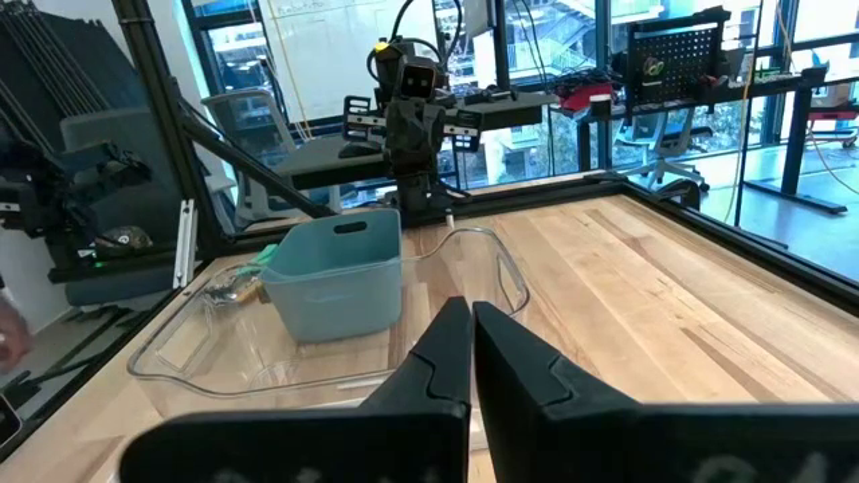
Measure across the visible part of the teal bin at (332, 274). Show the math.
Real span ≈ 13.2 cm
Opposite edges: (266, 288), (400, 268)
Span in pixels = √((400 − 266)² + (288 − 268)²) = 135 px
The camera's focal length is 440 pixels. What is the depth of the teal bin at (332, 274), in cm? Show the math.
Depth = focal length × real span ÷ span in pixels = 440 × 13.2 ÷ 135 = 43.0 cm
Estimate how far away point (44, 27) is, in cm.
232.9
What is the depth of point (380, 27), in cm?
306.5
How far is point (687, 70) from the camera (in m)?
2.166
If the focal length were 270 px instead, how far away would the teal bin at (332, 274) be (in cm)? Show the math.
Depth = focal length × real span ÷ span in pixels = 270 × 13.2 ÷ 135 = 26.4 cm
